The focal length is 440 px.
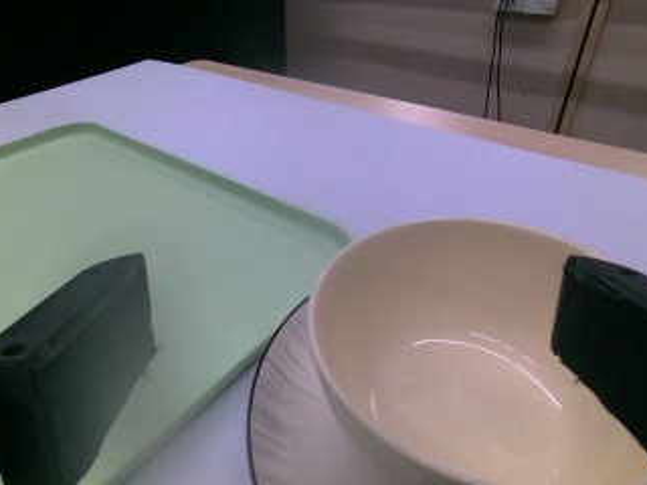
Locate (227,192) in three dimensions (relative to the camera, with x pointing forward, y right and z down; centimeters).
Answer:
(34.7, -7.6, -3.9)

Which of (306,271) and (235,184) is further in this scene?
(235,184)

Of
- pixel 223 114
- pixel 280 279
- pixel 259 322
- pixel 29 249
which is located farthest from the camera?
pixel 223 114

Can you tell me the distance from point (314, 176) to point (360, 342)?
0.214 metres

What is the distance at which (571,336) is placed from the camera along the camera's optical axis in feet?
0.293

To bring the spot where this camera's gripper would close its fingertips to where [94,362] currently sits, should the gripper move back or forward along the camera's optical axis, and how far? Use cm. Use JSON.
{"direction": "back", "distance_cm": 4.6}

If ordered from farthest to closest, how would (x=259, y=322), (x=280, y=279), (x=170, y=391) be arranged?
(x=280, y=279) → (x=259, y=322) → (x=170, y=391)

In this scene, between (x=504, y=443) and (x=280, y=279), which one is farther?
(x=280, y=279)

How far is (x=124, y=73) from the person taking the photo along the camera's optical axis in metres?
0.651

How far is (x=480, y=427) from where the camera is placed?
0.187 meters

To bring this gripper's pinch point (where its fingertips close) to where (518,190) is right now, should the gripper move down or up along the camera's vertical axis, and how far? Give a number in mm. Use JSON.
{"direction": "up", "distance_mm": 47}

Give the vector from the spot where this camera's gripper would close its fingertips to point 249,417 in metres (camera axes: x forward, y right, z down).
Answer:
(0.057, -0.034, 0.062)

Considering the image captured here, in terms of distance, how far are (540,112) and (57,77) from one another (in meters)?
1.393

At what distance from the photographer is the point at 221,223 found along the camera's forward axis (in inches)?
12.49

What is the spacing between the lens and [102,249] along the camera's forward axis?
0.296 metres

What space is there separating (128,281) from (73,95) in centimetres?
61.9

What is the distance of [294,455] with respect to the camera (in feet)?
0.564

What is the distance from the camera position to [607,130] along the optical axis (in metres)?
1.371

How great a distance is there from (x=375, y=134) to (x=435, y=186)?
0.113m

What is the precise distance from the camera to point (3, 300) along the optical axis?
26.0 centimetres

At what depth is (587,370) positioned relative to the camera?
0.086 m

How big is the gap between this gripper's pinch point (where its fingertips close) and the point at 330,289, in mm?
56

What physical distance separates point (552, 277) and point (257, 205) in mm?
209

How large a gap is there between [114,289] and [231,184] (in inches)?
11.08

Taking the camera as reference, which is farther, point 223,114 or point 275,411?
point 223,114

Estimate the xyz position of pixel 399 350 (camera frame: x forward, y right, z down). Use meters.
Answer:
(0.207, 0.035, 0.051)

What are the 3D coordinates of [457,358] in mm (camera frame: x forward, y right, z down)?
(211, 64, 55)
